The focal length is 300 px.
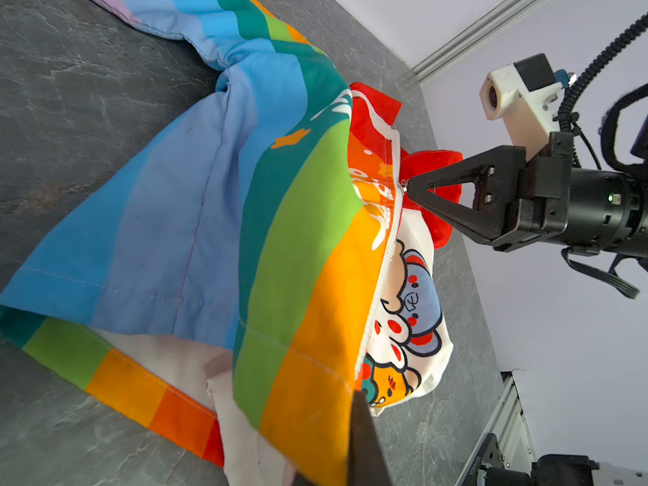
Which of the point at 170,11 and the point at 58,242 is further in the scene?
the point at 170,11

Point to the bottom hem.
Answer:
(300, 439)

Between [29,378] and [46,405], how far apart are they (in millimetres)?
14

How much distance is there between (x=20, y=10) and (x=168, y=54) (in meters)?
0.084

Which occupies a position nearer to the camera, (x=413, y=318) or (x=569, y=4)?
(x=413, y=318)

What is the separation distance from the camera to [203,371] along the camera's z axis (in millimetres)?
199

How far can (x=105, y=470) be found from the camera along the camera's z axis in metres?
0.155

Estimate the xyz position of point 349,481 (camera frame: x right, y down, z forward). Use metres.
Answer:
(0.005, 0.045, 0.060)

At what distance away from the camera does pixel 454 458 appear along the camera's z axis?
0.397 metres

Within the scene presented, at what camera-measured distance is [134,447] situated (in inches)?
6.54

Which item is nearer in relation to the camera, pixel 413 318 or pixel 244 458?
pixel 244 458

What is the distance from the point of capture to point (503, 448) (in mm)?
522

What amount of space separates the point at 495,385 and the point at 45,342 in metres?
0.669

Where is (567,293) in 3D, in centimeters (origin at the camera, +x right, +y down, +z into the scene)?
(50.0, 9.7, 58.9)

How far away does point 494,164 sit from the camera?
0.744ft

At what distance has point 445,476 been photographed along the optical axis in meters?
0.370

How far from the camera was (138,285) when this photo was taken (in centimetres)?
17.8

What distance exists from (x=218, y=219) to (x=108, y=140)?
0.082 metres
